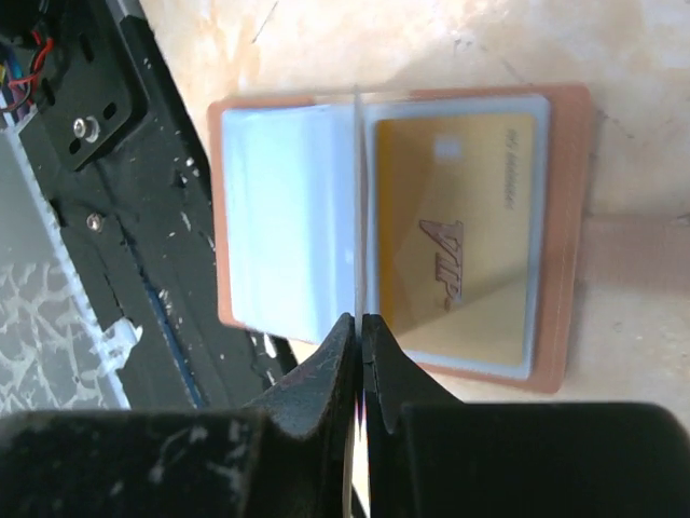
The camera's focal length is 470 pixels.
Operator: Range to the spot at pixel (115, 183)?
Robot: 0.261 m
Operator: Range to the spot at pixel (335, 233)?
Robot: 0.180 m
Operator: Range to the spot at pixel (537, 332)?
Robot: 0.157 m
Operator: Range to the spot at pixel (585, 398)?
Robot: 0.156 m
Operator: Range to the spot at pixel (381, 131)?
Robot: 0.169 m
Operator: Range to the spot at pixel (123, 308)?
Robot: 0.269 m
